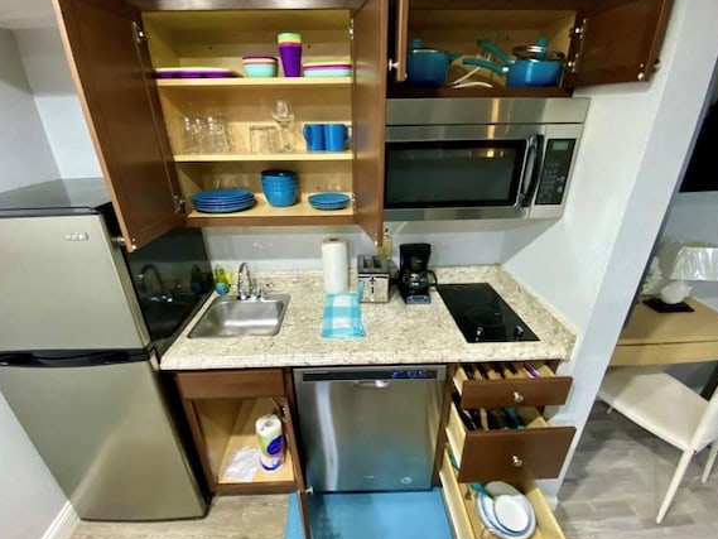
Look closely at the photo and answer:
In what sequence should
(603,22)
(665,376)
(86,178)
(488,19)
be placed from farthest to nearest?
(665,376)
(86,178)
(488,19)
(603,22)

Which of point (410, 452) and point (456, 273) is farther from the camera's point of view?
point (456, 273)

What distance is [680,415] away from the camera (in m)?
1.42

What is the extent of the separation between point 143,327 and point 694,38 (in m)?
1.70

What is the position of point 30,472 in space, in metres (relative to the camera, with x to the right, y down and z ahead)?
(-1.30, 0.80, 1.24)

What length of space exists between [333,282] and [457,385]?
70cm

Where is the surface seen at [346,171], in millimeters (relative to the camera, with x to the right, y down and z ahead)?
(-58, -449, 1429)

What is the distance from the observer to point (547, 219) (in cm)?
126

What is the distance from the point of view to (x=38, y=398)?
1093 mm

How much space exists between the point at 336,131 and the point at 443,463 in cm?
149

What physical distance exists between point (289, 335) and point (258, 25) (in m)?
1.16

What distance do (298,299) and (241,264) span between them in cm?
35

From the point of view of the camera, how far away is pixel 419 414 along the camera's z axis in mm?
1287

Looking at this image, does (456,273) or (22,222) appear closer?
(22,222)

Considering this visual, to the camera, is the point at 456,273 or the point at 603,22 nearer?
the point at 603,22

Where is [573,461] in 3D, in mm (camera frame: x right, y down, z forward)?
(1140, 1018, 1717)

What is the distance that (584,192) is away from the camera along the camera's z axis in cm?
108

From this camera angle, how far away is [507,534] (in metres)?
1.09

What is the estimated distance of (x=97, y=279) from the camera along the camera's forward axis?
36.1 inches

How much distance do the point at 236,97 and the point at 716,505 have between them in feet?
9.31

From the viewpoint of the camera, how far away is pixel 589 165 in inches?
41.6

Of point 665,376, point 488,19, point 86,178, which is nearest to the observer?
point 488,19

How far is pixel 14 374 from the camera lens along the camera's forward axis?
1046 millimetres
